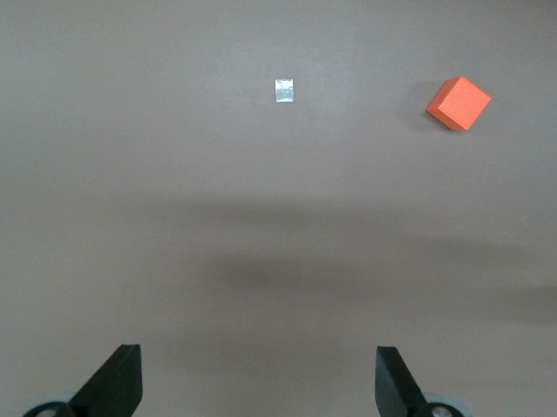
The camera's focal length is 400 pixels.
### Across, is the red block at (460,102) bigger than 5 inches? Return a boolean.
false

